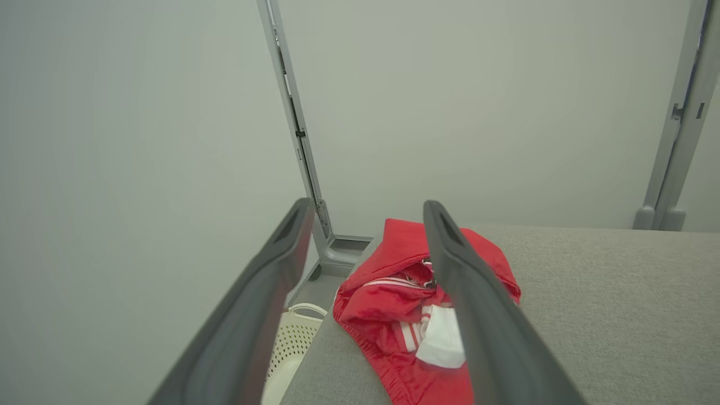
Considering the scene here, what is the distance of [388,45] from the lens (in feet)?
2.387

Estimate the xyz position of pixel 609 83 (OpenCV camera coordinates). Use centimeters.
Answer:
(57.8, -25.7, 60.3)

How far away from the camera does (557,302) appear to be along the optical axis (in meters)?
0.321

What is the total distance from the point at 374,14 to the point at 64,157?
2.300 feet

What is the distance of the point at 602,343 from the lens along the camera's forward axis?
0.268 meters

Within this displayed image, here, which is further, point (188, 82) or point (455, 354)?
point (188, 82)

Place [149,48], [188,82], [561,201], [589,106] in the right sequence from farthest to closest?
[561,201]
[589,106]
[188,82]
[149,48]

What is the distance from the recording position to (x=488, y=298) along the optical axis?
0.067 meters

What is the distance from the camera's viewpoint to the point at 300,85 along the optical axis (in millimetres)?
859

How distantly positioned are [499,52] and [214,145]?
0.689m

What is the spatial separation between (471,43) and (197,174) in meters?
0.688

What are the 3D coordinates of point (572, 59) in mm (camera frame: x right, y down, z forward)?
(494, -313, 609)

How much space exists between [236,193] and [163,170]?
0.168 meters

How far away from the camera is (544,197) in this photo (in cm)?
76.1

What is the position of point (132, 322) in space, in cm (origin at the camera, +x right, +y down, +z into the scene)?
(-34.9, 19.7, 40.9)

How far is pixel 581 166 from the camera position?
695 millimetres

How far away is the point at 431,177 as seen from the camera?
2.782 feet

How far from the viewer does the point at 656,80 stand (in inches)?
22.41

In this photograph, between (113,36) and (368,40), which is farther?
(368,40)

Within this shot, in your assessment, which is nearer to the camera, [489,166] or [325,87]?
[489,166]

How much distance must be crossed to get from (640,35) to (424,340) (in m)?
0.785

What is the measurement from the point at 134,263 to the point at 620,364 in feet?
2.048

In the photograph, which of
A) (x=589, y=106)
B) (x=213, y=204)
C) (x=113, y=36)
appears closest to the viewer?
(x=113, y=36)
